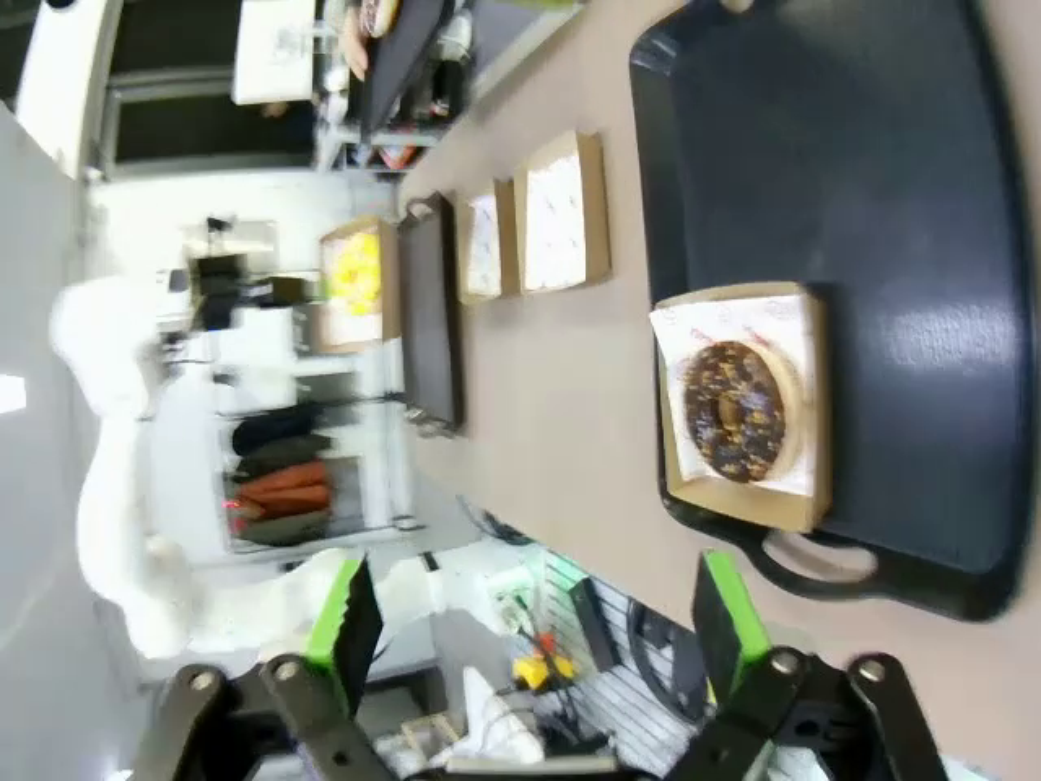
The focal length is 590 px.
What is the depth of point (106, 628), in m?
3.17
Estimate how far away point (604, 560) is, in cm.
58.8
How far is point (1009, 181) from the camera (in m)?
0.20
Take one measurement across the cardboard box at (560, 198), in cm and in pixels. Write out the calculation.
True size ≈ 15.1 cm
Edge pixels: (557, 139), (566, 289)
Apparent size = sqrt((566 - 557)^2 + (289 - 139)^2) = 150 px
